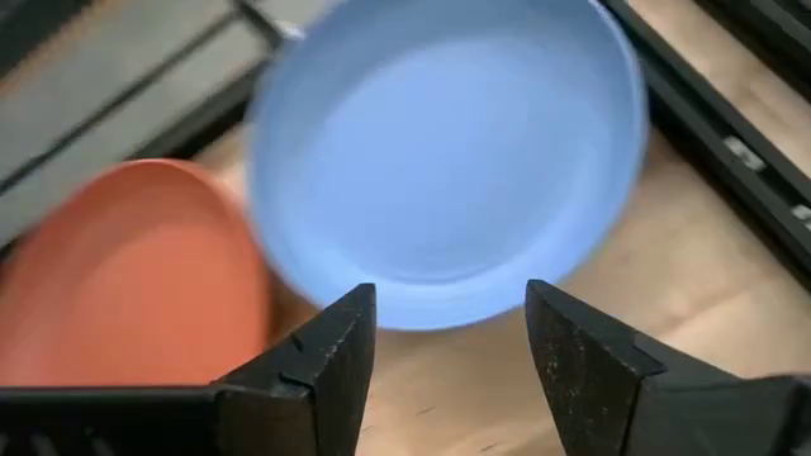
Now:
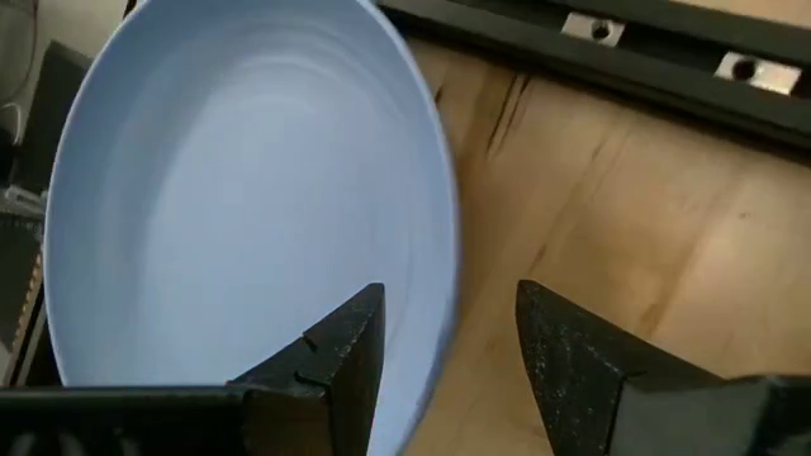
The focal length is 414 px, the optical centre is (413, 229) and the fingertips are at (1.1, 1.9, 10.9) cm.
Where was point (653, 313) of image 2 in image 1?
[668, 323]
